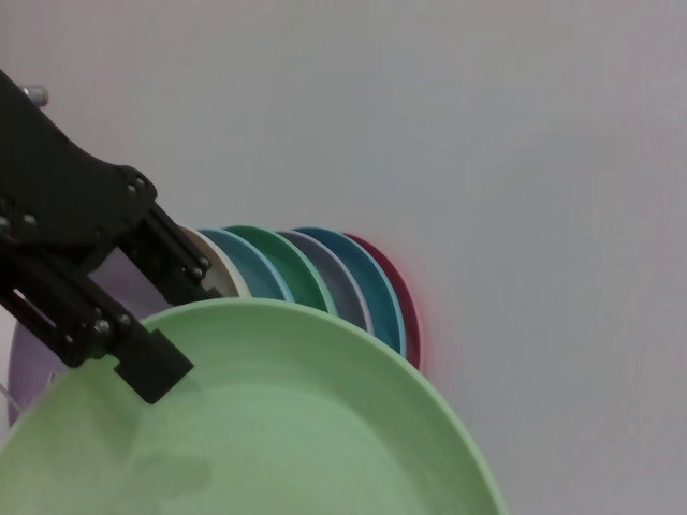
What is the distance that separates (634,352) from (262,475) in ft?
0.869

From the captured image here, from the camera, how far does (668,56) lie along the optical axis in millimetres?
404

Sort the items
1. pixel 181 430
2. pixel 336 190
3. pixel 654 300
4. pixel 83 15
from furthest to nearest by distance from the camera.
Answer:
pixel 83 15 > pixel 336 190 > pixel 654 300 > pixel 181 430

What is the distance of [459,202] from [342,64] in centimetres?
16.6

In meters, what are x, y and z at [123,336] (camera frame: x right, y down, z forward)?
(-0.082, 0.028, 0.236)

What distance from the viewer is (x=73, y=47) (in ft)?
2.591

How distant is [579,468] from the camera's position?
17.49 inches

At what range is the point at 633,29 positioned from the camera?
41.4 cm

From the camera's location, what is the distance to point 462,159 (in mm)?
500

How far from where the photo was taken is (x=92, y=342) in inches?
8.93

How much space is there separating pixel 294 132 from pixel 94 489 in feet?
1.265

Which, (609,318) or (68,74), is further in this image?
(68,74)

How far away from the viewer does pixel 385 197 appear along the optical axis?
543mm

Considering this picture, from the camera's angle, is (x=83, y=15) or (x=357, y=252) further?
(x=83, y=15)

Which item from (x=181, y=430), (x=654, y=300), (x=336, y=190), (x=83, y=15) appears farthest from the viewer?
(x=83, y=15)

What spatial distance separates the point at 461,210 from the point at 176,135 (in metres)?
0.342

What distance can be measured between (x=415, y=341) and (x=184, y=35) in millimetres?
406

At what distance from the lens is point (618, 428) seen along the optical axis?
0.431 meters

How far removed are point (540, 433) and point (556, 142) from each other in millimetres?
205

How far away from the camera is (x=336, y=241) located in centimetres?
52.0

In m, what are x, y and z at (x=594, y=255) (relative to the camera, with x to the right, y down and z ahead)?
(0.165, -0.002, 0.442)

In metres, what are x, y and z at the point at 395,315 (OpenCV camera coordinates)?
(0.033, 0.042, 0.482)

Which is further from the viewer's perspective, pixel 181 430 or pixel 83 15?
pixel 83 15
